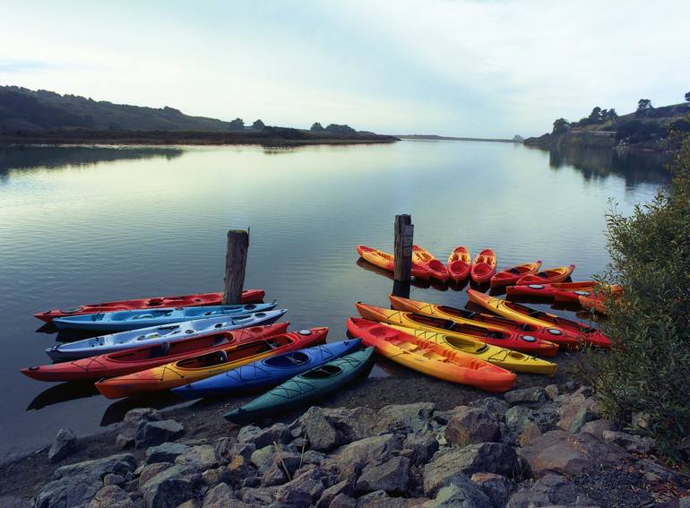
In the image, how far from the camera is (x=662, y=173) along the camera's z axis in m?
63.1

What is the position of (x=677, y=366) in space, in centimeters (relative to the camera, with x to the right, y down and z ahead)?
(458, 156, 610)

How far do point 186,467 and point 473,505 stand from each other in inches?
171

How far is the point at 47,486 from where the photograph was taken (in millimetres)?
6895

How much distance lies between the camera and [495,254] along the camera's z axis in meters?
23.7

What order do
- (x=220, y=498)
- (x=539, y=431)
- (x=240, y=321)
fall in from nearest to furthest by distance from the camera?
(x=220, y=498) < (x=539, y=431) < (x=240, y=321)

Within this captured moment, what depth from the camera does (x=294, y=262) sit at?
21.4m

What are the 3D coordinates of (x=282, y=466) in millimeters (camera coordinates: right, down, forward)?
(-950, 3239, 6746)

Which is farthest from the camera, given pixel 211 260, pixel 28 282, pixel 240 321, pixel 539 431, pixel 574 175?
pixel 574 175

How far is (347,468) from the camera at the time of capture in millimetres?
6250

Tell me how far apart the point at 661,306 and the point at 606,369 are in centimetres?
135

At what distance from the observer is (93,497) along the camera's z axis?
254 inches

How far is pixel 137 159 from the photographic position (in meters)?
62.1

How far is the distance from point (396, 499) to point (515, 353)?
7433 mm

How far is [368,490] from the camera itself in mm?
5723

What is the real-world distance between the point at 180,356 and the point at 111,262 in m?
11.1

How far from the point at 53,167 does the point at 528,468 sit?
56070 millimetres

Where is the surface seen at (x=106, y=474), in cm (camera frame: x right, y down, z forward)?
(-384, 355, 712)

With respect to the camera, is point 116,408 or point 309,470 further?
point 116,408

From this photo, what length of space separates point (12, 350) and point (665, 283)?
16.3m

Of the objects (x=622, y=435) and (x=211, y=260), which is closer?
(x=622, y=435)

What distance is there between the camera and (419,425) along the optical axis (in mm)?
8391

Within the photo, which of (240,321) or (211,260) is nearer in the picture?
(240,321)
